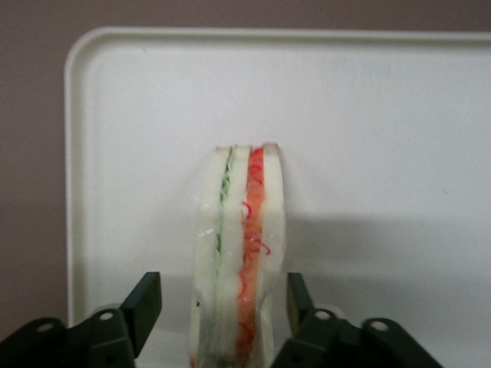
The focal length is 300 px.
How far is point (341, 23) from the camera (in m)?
0.212
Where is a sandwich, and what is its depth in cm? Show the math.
Position in the image: (237, 252)
Endpoints: (195, 253), (283, 259)
Span in pixels = √((283 - 195)² + (259 - 253)²) = 88 px
Physical span ≈ 4.5 cm
Depth = focal length · physical span / span in pixels = 300 · 4.5 / 88 = 15.3 cm
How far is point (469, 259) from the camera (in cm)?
21.8
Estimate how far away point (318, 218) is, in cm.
22.2
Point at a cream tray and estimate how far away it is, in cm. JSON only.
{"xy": [383, 115], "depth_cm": 21.5}
